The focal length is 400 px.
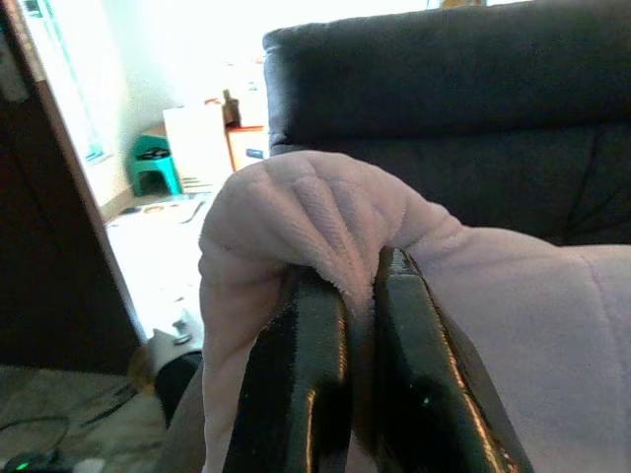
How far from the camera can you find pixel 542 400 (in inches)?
3.79

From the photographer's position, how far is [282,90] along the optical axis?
727 millimetres

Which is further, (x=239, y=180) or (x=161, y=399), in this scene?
(x=161, y=399)

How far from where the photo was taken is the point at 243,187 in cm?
8.5

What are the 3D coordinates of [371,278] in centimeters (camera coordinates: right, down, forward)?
(1.0, 0.8, 7.6)

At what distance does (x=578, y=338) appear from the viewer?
0.10 metres

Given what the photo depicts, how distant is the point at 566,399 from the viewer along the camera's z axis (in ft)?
0.32

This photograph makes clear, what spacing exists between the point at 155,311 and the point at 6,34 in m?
0.73

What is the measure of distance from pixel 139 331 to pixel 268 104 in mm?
790

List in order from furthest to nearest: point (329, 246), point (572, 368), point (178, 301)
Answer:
point (178, 301), point (572, 368), point (329, 246)

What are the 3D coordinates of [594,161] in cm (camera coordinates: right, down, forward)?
(47.9, -13.3, 69.7)

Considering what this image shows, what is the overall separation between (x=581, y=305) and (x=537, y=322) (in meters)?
0.01

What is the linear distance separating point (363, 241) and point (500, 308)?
51 millimetres

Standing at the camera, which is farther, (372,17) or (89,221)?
(89,221)

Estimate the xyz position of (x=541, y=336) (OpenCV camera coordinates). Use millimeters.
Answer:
(57, 26, 102)

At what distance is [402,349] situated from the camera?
61 millimetres

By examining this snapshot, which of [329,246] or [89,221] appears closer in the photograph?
[329,246]

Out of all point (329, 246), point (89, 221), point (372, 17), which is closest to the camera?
point (329, 246)

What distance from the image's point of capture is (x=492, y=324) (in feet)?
0.34

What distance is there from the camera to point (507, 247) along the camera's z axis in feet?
0.38

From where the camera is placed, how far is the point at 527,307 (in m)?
0.10

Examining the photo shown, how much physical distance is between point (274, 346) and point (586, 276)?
93 mm

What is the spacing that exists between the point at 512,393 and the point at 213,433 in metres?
0.08
